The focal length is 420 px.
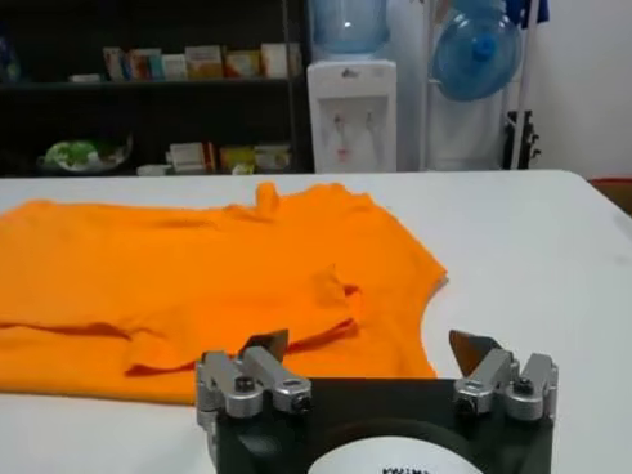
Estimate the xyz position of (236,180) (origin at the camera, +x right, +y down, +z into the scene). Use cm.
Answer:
(-11.9, -8.4, 64.8)

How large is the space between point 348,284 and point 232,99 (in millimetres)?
1655

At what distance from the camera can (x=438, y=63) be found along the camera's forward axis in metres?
1.360

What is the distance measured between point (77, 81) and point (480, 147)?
1.671 meters

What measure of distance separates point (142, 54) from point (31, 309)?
1.700m

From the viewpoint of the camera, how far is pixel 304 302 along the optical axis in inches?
13.69

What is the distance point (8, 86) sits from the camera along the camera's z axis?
172.6 centimetres

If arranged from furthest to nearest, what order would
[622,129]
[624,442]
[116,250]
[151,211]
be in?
1. [622,129]
2. [151,211]
3. [116,250]
4. [624,442]

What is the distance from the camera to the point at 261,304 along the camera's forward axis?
0.350 m

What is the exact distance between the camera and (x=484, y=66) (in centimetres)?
123.6

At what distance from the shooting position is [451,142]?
1.805 metres

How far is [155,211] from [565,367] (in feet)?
1.533

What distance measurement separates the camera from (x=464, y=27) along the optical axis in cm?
131.9

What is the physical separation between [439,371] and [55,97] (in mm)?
2214

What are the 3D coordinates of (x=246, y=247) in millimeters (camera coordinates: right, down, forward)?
(-70, 11, 442)

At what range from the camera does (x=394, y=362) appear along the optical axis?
278 millimetres

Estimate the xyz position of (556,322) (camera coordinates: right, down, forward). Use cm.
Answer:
(17.9, 6.4, 29.9)

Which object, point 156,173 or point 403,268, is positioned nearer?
point 403,268

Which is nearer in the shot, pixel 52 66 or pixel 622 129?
pixel 622 129

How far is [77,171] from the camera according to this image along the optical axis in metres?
1.841

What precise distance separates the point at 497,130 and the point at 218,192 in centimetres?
151.4

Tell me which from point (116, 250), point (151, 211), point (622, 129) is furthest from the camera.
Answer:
point (622, 129)
